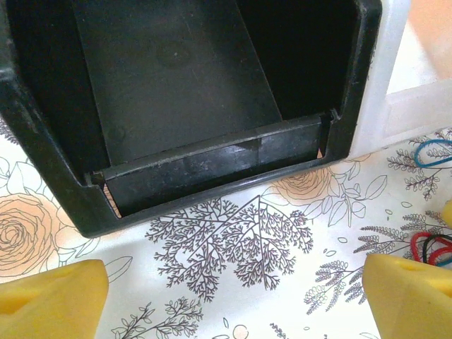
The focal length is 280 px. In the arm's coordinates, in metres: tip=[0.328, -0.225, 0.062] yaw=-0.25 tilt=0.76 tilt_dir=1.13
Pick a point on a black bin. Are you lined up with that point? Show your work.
Black bin: at (212, 162)
Where the gripper would land if it went straight down: (217, 265)
Gap right in the image ≈ -0.007 m
Gap up in the image ≈ 0.039 m
Image right, in the arm's axes = (cos(yaw), sin(yaw)) = (cos(-0.25), sin(-0.25)) = (0.969, -0.247)
Image up, in the arm's axes = (-sin(yaw), cos(yaw)) = (0.247, 0.969)
Move = gap right * image right + gap up * image up = -0.007 * (0.969, -0.247) + 0.039 * (0.247, 0.969) = (0.003, 0.040) m
New position = tip + move = (0.328, -0.225) + (0.003, 0.040) = (0.331, -0.185) m
Length of the move = sqrt(0.003^2 + 0.040^2) = 0.040 m
Lined up (within 0.02 m)? 0.040 >= 0.02, so no
